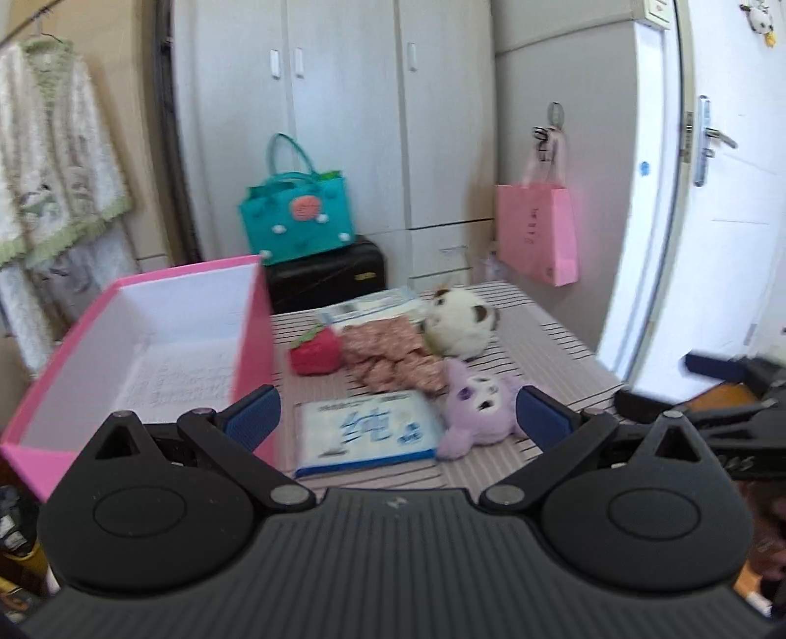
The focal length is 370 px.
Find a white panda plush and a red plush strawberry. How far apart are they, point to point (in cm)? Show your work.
White panda plush: at (460, 322), depth ≈ 35.1 cm
Red plush strawberry: at (315, 353), depth ≈ 35.6 cm
Difference in the image plane ≈ 14.5 cm
Depth difference = 35.6 - 35.1 = 0.5 cm
Distance = √(difference in the image plane² + depth difference²) = √(14.5² + 0.5²) = 14.5 cm
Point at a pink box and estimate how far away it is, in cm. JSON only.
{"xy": [167, 342], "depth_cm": 39.9}
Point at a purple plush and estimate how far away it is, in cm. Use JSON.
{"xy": [481, 400], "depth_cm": 28.3}
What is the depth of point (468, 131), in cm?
111.0
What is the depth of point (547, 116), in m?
0.874
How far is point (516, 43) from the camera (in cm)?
90.1
